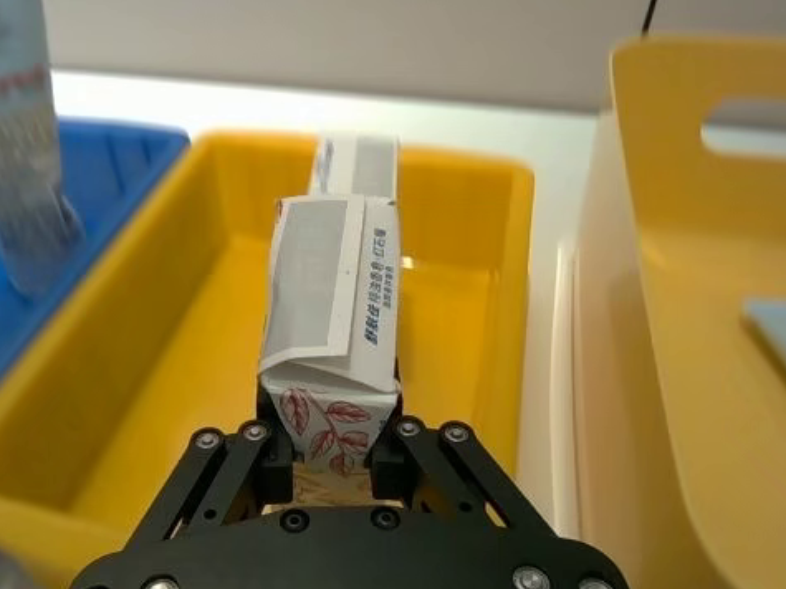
<question>How long is the white carton near (328, 349) at its longest point?</question>
<answer>Estimated 7 cm.</answer>
<question>Which object, the white carton near (328, 349) or the small yellow plastic tray near (144, 359), has more distance to the camera?</question>
<answer>Farther: the small yellow plastic tray</answer>
<question>Determine whether the white carton near (328, 349) is wider than 6 cm. Write 1 for yes and 0 for no.</question>
<answer>0</answer>
<question>What is the true 3D distance from the white carton near (328, 349) to the small yellow plastic tray near (144, 359)?</question>
<answer>I get 17 cm.</answer>
